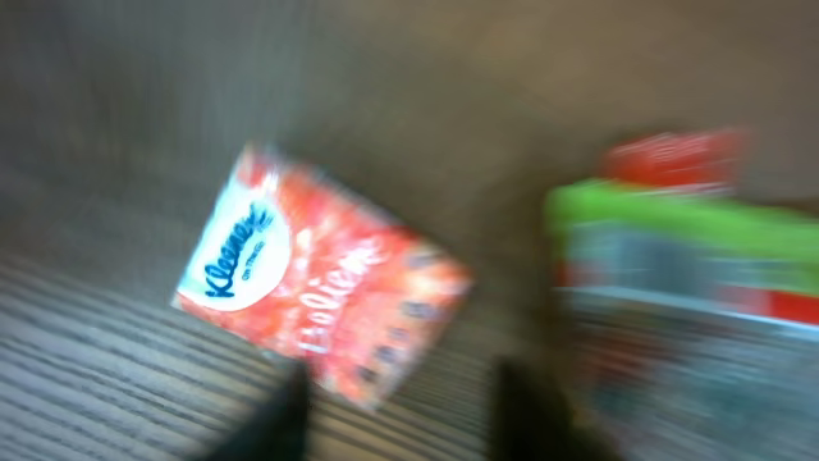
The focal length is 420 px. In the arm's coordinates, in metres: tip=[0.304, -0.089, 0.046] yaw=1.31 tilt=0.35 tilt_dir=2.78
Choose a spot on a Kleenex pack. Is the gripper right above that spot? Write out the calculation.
Kleenex pack: at (320, 288)
Spot straight below the gripper: (404, 331)
Offset right in the image ≈ -0.025 m
Offset up in the image ≈ 0.013 m
Image right, in the arm's axes = (cos(yaw), sin(yaw)) = (cos(1.31), sin(1.31)) = (0.258, 0.966)
Image up, in the arm's axes = (-sin(yaw), cos(yaw)) = (-0.966, 0.258)
Move = offset right * image right + offset up * image up = -0.025 * (0.258, 0.966) + 0.013 * (-0.966, 0.258) = (-0.019, -0.021) m
Target = tip + move = (0.304, -0.089) + (-0.019, -0.021) = (0.285, -0.110) m
Length of the move = sqrt((-0.019)^2 + (-0.021)^2) = 0.028 m
Lined up (within 0.02 m)? 0.028 >= 0.02, so no
